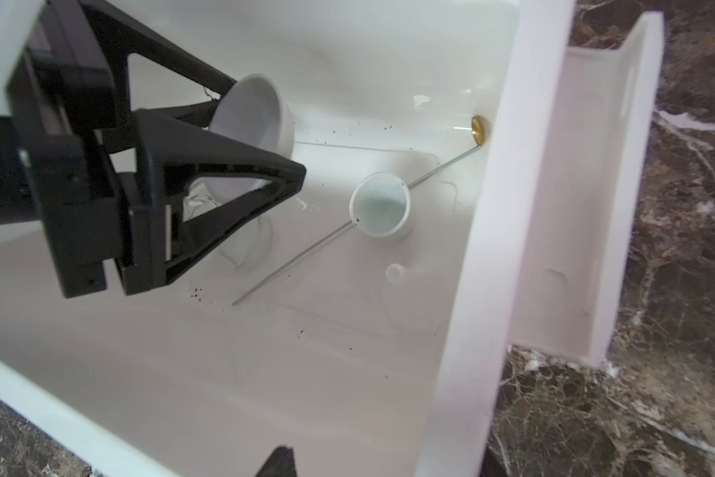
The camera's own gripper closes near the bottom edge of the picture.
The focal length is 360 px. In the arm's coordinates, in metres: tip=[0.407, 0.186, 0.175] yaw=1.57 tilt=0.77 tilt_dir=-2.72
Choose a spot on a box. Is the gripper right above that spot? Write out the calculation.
Box: at (495, 218)
Going straight down, the gripper lands at: (462, 393)
Gap right in the picture: about 0.036 m
Gap up in the picture: about 0.057 m
Picture right, in the arm's axes = (cos(yaw), sin(yaw)) = (cos(1.57), sin(1.57)) = (0.001, 1.000)
Picture up, in the arm's axes = (-sin(yaw), cos(yaw)) = (-1.000, 0.001)
Move = gap right * picture right + gap up * picture up = 0.036 * (0.001, 1.000) + 0.057 * (-1.000, 0.001) = (-0.057, 0.036) m
Target = tip + move = (0.407, 0.186) + (-0.057, 0.036) = (0.350, 0.222) m
Distance to move = sqrt((-0.057)^2 + 0.036^2) = 0.067 m
Lined up (within 0.02 m)? 0.067 >= 0.02, so no
